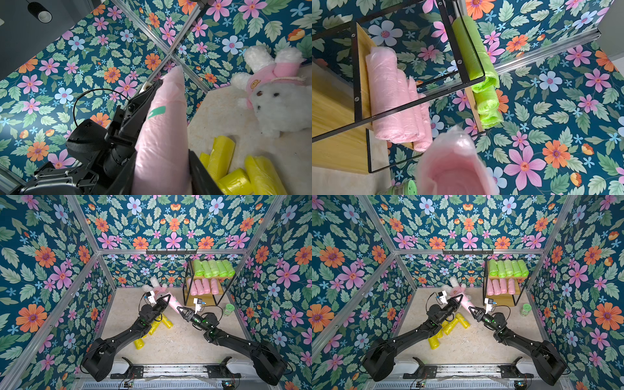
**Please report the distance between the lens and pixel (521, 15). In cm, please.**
about 64 centimeters

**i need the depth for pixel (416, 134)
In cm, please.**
about 41 centimeters

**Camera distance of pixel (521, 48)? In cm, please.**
about 80 centimeters

